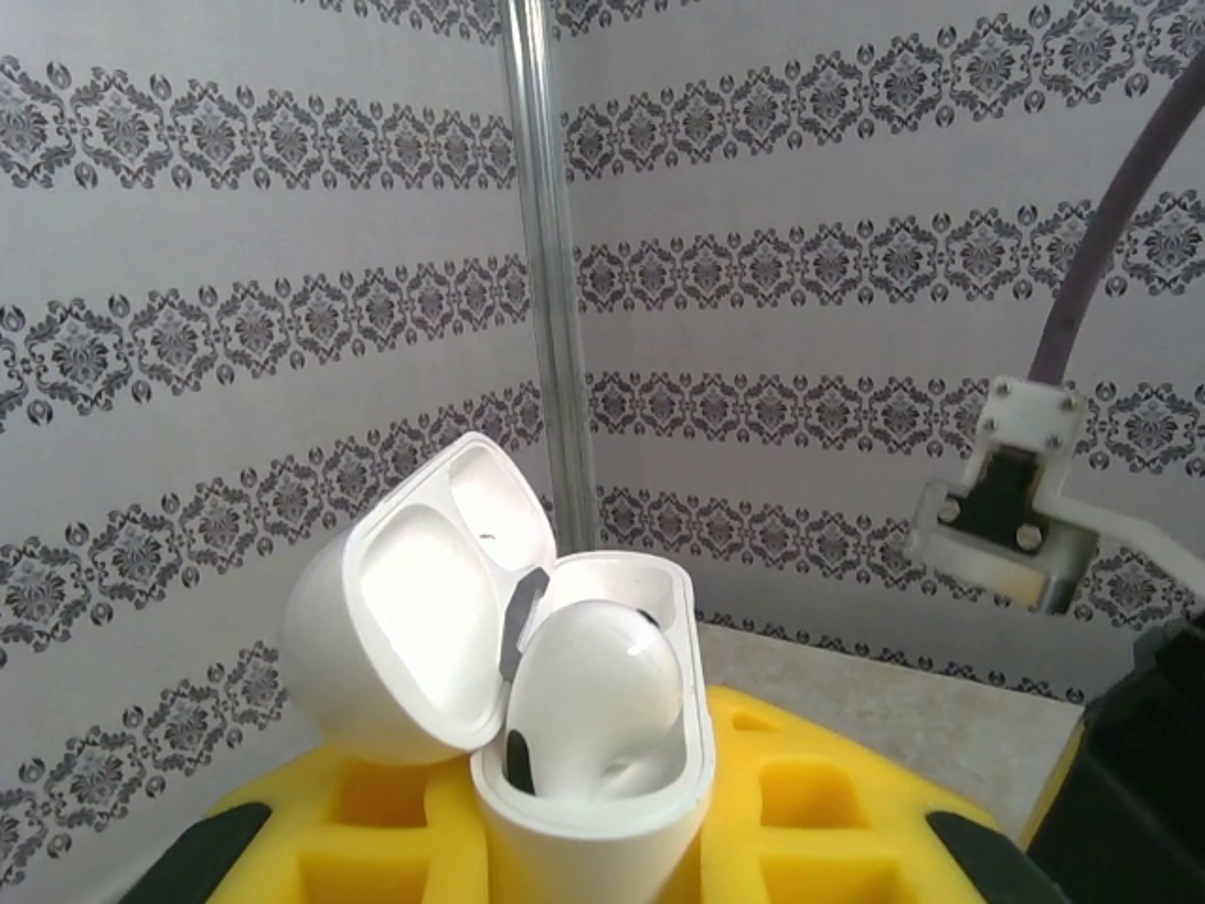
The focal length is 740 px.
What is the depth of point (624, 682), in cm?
6.4
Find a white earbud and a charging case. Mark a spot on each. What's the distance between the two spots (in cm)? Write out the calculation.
White earbud: pixel (595, 695), depth ≈ 6.4 cm
Charging case: pixel (390, 645), depth ≈ 5.9 cm
Gap in the image plane ≈ 1.7 cm
Depth gap = 6.4 − 5.9 = 0.5 cm
Straight-line distance = √(gap in the image plane² + depth gap²) = √(1.7² + 0.5²) = 1.8 cm
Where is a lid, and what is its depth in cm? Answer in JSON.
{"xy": [437, 560], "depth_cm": 7.5}
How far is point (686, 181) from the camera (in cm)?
69.9
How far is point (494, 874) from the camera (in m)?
0.06
